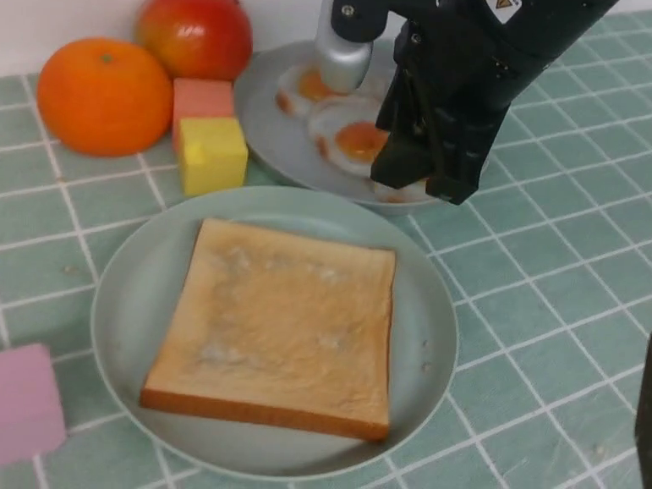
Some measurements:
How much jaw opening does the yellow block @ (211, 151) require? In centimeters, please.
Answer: Approximately 3.9 cm.
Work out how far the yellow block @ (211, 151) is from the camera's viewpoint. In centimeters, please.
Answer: Approximately 44.9 cm.
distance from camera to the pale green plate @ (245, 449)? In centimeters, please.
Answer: Approximately 34.9 cm.
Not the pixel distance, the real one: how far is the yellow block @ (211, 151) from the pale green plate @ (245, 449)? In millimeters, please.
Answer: Approximately 178 mm.
